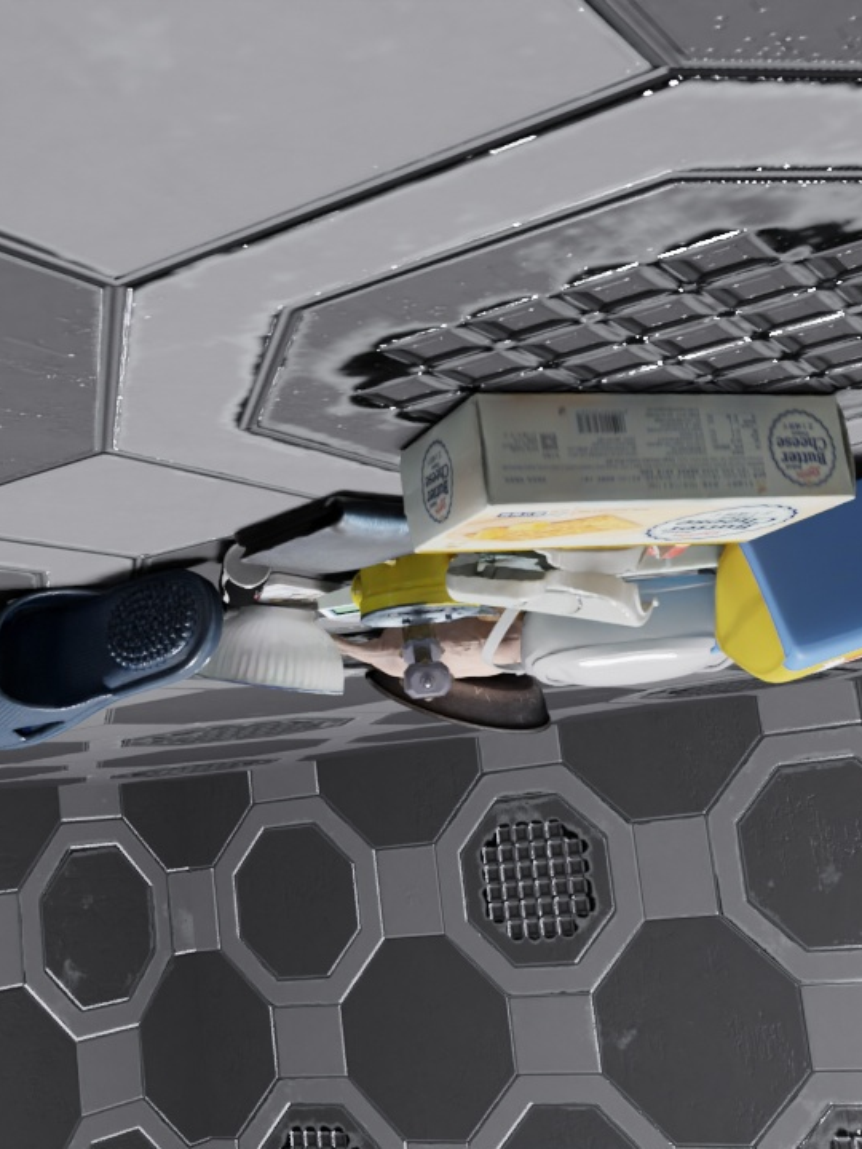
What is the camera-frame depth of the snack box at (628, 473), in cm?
74.9
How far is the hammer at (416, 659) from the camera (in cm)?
106.5
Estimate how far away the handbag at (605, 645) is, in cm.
121.3
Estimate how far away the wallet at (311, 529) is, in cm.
90.3
